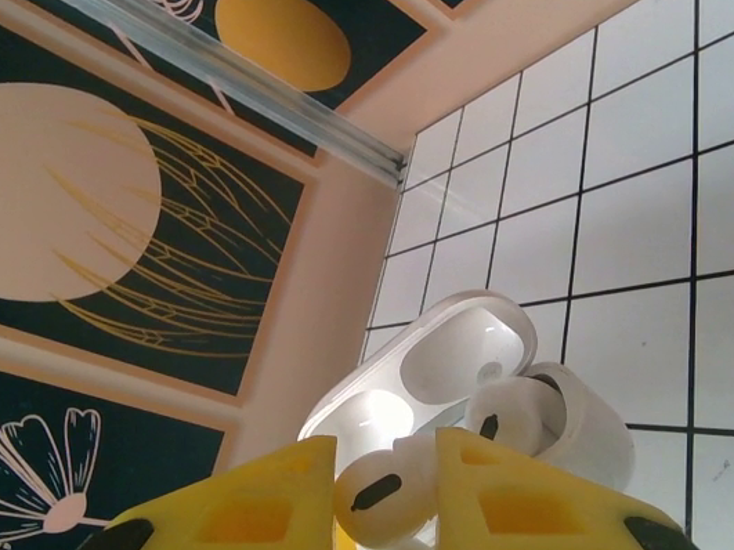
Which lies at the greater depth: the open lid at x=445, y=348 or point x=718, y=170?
point x=718, y=170

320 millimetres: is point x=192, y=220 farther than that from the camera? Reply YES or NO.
YES

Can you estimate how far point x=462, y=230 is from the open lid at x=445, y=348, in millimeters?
508 millimetres

